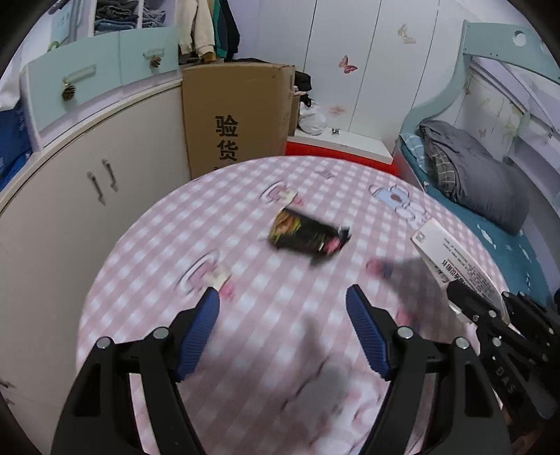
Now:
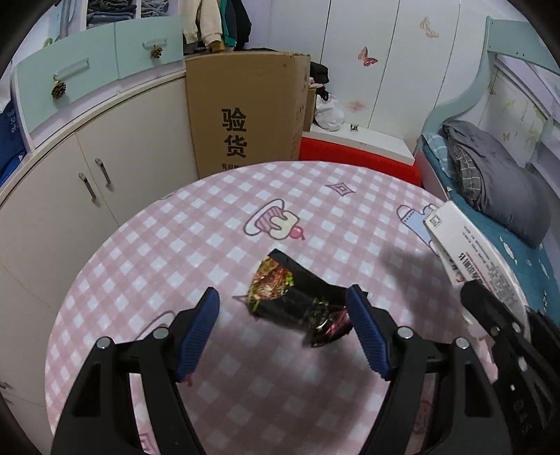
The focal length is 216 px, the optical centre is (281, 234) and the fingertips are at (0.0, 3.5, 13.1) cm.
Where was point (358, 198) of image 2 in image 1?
[339, 180]
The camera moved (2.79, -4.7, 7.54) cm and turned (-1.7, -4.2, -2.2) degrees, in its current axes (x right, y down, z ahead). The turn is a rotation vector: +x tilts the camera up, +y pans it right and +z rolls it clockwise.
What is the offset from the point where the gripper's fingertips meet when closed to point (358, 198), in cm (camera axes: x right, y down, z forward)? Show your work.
Match in image 1: (339, 180)
Lens distortion: small
With the camera's turn undone = (339, 180) rotated by (1.7, 4.2, 2.2) degrees = (359, 174)
Shift in y = 174 - 198 = -24 px
Pixels from centre = 174 - 234 = -60 px
Depth = (focal length * move down - pixels from centre * move ahead) / shift = (216 * (-4.7) - (-60) * 7.54) / (-24) = (-1015.2 - (-452.4)) / (-24) = -562.8 / (-24) = 23.4 cm
Right of the camera: about 8.9 cm
Down from the camera: about -4.0 cm
From the fingertips = (right, down, depth) - fingertips = (8.9, -4.0, 23.4) - (0.0, 3.5, 13.1) = (8.9, -7.5, 10.3) cm
Would the fingertips close on that exact spot? no
